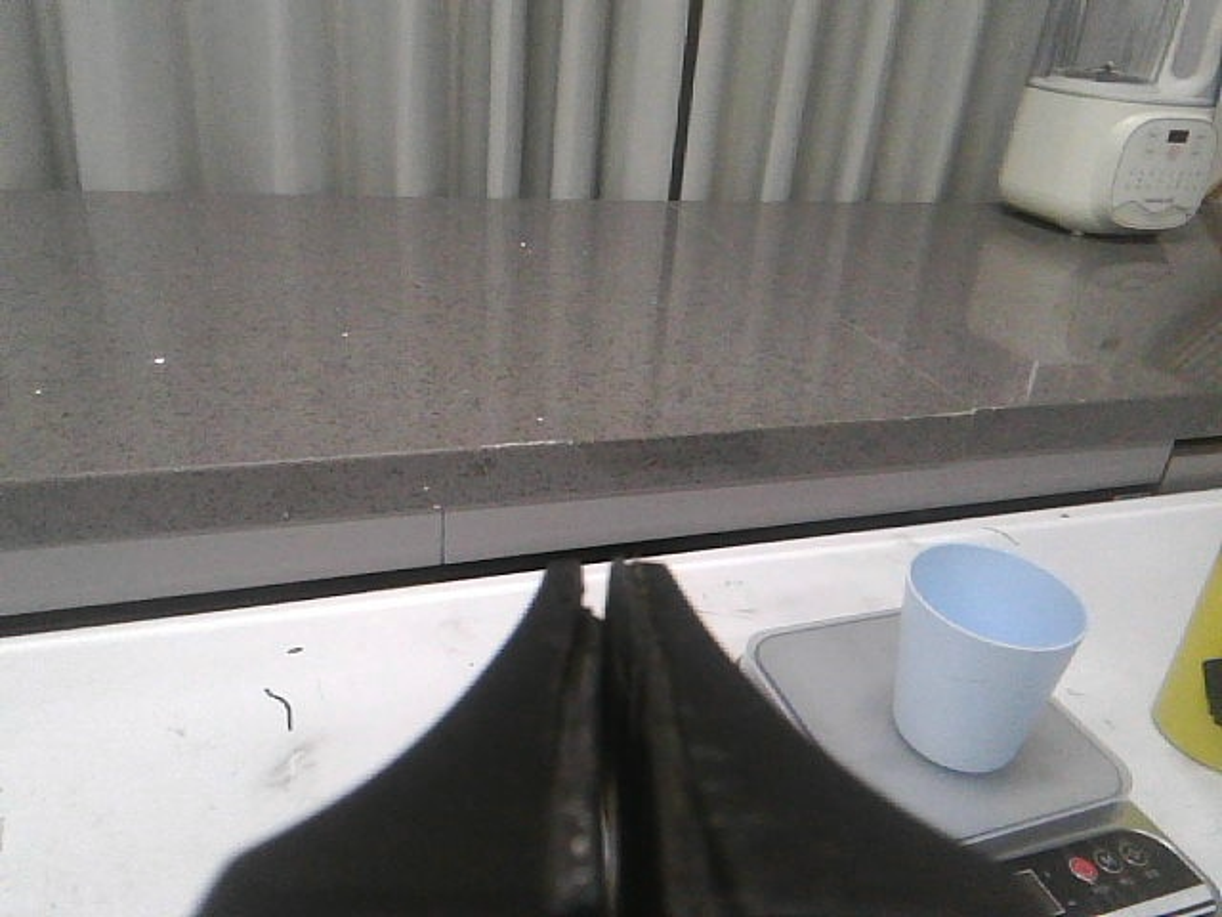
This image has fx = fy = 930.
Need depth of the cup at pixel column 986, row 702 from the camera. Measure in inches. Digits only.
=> 15.8
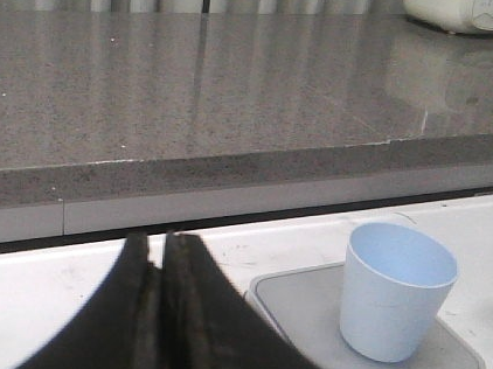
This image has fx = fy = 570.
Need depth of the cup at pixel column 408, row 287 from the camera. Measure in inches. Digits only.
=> 15.1
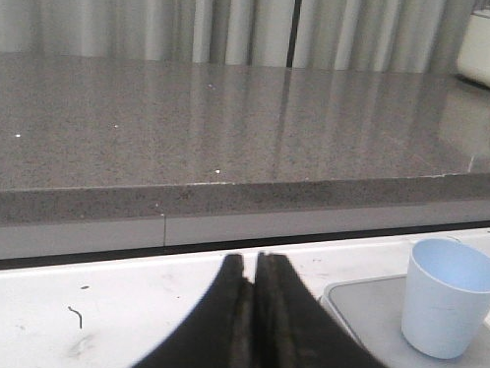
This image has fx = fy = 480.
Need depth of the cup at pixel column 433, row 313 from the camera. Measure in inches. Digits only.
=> 15.6
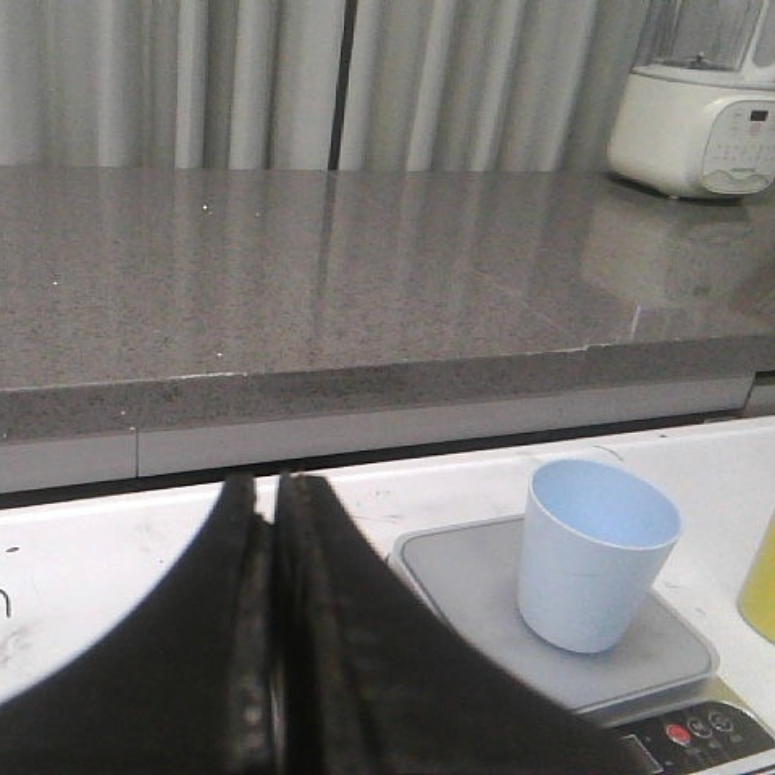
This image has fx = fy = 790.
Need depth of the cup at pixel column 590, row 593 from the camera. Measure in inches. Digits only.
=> 15.9
